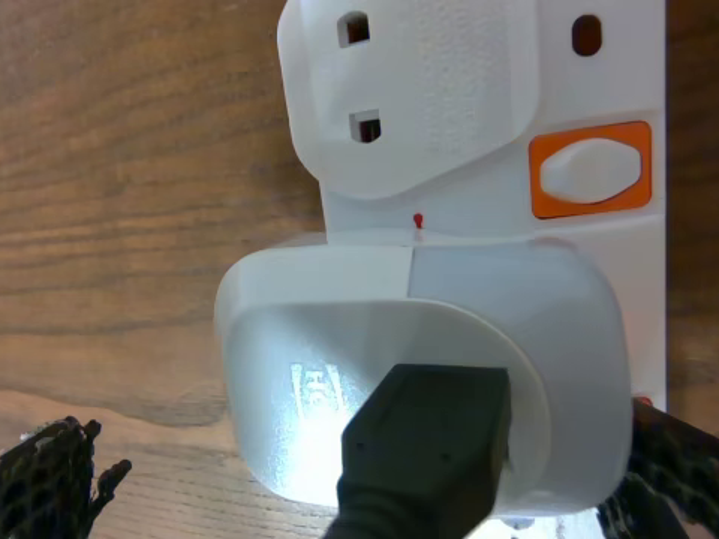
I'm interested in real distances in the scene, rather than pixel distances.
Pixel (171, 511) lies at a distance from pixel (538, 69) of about 192 mm.
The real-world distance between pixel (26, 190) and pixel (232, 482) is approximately 130 mm.
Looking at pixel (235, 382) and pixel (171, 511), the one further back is pixel (171, 511).
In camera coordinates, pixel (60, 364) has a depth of 182 mm.
